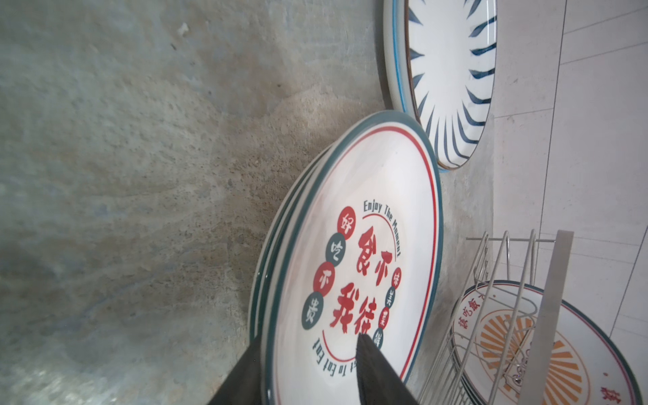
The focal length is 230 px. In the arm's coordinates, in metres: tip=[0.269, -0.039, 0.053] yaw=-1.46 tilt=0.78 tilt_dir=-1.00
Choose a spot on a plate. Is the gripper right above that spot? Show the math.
Plate: at (356, 273)
Going straight down, the gripper lands at: (284, 324)
Offset right in the picture ≈ 0.066 m
Offset up in the picture ≈ 0.004 m
Picture right, in the arm's axes = (cos(yaw), sin(yaw)) = (cos(-1.46), sin(-1.46)) = (0.111, -0.994)
Picture up, in the arm's axes = (-sin(yaw), cos(yaw)) = (0.994, 0.111)
Move = offset right * picture right + offset up * picture up = 0.066 * (0.111, -0.994) + 0.004 * (0.994, 0.111) = (0.011, -0.065) m
Goal = tip + move = (0.269, -0.039) + (0.011, -0.065) = (0.280, -0.104) m
Distance to move = sqrt(0.011^2 + (-0.065)^2) = 0.066 m
Lined up (within 0.02 m)? 0.066 >= 0.02, so no
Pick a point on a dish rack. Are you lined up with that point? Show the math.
Dish rack: at (527, 377)
Going straight down, the gripper lands at: (284, 324)
Offset right in the picture ≈ 0.210 m
Offset up in the picture ≈ -0.102 m
Picture right, in the arm's axes = (cos(yaw), sin(yaw)) = (cos(-1.46), sin(-1.46)) = (0.111, -0.994)
Picture up, in the arm's axes = (-sin(yaw), cos(yaw)) = (0.994, 0.111)
Move = offset right * picture right + offset up * picture up = 0.210 * (0.111, -0.994) + (-0.102) * (0.994, 0.111) = (-0.078, -0.220) m
Goal = tip + move = (0.269, -0.039) + (-0.078, -0.220) = (0.191, -0.259) m
Distance to move = sqrt((-0.078)^2 + (-0.220)^2) = 0.233 m
Lined up (within 0.02 m)? 0.233 >= 0.02, so no
